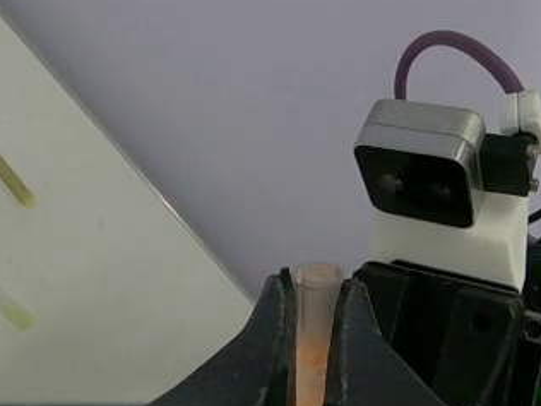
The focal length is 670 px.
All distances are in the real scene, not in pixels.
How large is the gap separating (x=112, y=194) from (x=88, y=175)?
3.2cm

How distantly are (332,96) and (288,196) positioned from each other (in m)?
0.137

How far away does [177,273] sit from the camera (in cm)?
75.4

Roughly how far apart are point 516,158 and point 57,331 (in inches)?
18.12

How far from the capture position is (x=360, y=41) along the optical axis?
76.8 centimetres

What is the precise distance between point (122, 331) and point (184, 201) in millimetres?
279

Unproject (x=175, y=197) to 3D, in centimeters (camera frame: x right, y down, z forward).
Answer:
(-12.0, -0.6, 88.7)

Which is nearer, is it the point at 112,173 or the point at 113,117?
the point at 112,173

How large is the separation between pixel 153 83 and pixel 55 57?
0.432 ft

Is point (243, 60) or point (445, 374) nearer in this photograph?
point (445, 374)

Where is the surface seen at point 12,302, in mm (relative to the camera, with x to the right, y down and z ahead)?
(-205, 80, 564)

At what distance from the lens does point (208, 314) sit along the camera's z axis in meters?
0.749

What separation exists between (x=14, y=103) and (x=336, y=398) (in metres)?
0.711

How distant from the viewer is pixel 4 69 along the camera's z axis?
2.470ft

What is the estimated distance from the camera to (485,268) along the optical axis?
0.234 m

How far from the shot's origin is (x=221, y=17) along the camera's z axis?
807 millimetres

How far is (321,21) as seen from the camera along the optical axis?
2.542 ft

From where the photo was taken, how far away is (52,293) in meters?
0.600

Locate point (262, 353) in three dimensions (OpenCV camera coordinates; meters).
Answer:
(-0.001, 0.022, 0.100)

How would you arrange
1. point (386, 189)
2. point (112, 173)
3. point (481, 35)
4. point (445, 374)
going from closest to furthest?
point (445, 374) < point (386, 189) < point (481, 35) < point (112, 173)

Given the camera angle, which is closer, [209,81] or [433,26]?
[433,26]

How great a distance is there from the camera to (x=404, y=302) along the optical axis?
229mm

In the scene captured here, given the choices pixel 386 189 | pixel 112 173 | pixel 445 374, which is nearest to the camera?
pixel 445 374
